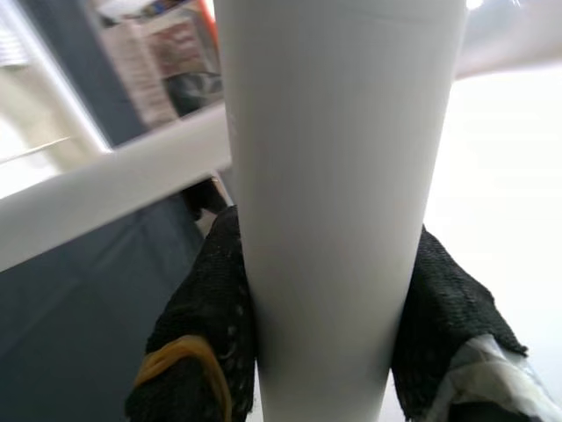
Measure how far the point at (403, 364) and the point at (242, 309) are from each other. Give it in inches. 1.3 in or so.
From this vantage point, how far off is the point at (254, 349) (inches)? 2.6 in.
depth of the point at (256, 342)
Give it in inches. It's 2.7 in away.
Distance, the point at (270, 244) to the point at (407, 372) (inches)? Roughly 1.4 in.
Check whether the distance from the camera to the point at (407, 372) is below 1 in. no
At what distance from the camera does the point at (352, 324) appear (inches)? Maybe 2.4 in.
